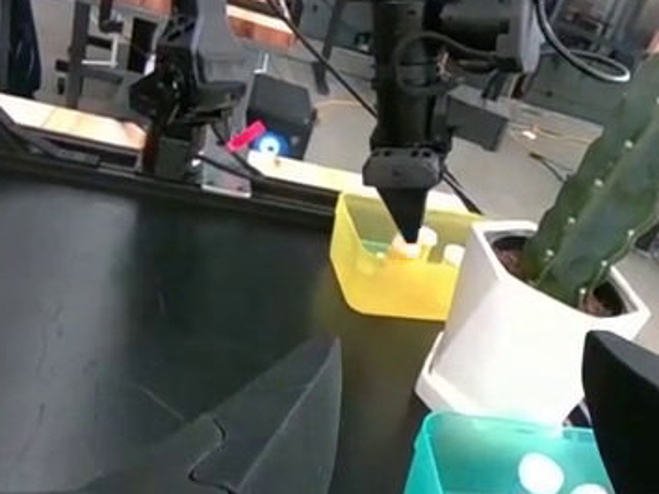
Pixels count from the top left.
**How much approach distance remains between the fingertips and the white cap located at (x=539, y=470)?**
200 mm

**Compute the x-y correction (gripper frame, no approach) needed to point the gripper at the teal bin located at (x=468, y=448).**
right 22 mm, down 193 mm

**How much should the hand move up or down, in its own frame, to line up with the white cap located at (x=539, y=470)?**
down 189 mm

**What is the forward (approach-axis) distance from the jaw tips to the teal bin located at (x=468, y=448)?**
226 mm

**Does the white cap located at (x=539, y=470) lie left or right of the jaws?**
right

